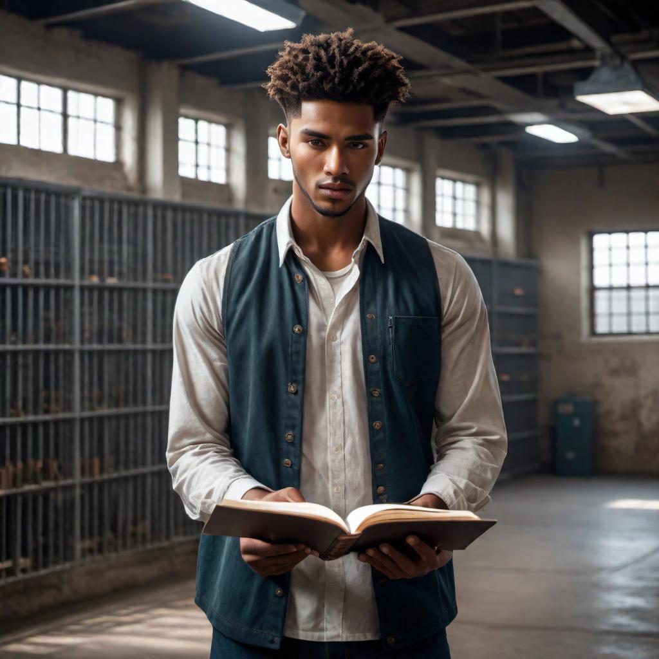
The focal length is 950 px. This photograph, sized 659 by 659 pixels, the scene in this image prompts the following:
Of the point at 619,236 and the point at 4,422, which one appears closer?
the point at 4,422

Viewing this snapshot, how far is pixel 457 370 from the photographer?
1.88 meters

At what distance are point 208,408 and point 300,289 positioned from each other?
29 centimetres

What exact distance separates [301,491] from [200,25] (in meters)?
6.20

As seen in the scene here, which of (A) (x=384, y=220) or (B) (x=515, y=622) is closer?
(A) (x=384, y=220)

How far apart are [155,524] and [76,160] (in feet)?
9.24

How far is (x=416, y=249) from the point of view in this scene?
1.93 m

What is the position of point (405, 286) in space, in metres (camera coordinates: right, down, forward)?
(0.15, -0.08, 1.87)

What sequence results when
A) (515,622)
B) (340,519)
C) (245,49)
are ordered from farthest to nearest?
(245,49) → (515,622) → (340,519)

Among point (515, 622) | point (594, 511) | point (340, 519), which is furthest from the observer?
point (594, 511)

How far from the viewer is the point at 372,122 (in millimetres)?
1804

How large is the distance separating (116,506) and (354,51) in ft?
18.6

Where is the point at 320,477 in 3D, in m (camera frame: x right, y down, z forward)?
(-0.02, 0.28, 1.79)

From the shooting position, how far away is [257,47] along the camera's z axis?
7379 millimetres

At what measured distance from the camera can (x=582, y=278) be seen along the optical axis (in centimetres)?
1290

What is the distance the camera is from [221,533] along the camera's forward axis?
162 centimetres

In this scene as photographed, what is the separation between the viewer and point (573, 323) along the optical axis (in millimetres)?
12945

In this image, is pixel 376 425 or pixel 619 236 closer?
pixel 376 425

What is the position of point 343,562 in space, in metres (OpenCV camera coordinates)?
(0.03, 0.44, 1.79)

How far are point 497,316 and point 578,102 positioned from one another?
3.13 metres

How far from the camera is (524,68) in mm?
8164

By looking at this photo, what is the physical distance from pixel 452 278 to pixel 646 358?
11228mm

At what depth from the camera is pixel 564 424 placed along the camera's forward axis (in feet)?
41.2
